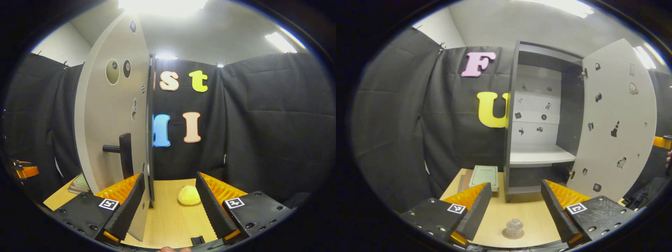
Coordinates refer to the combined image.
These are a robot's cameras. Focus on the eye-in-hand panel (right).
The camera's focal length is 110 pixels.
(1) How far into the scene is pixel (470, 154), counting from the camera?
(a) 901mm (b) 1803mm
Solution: a
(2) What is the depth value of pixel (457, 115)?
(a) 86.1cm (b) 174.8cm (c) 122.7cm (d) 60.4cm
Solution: a
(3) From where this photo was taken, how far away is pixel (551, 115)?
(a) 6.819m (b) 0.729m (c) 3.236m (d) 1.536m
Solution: b
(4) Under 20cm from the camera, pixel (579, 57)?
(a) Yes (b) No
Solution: b
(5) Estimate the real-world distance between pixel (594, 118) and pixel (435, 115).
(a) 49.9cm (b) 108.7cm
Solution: b
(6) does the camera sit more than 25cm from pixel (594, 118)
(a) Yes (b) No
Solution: a
